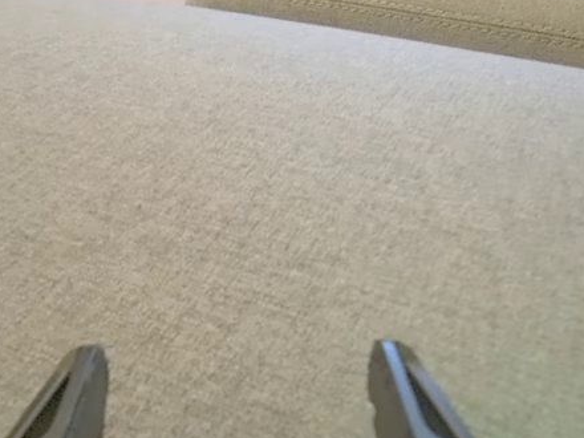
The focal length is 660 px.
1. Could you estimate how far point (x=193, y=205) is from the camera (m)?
0.166
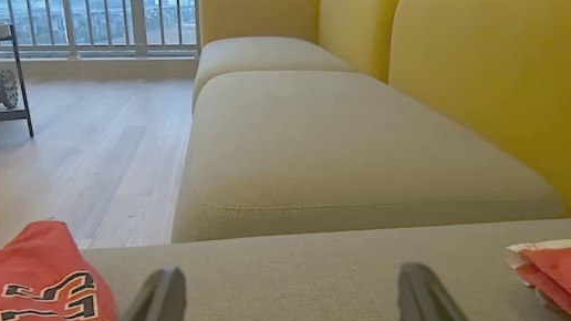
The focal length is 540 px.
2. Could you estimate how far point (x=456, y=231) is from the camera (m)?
0.533
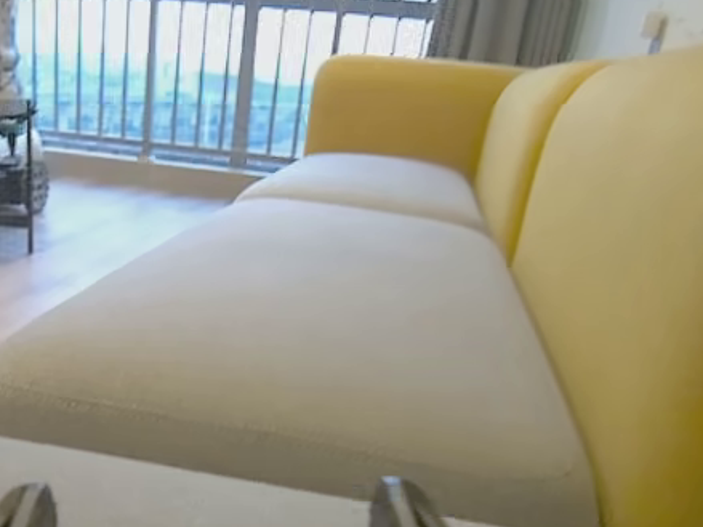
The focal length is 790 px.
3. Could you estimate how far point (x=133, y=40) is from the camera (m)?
4.143
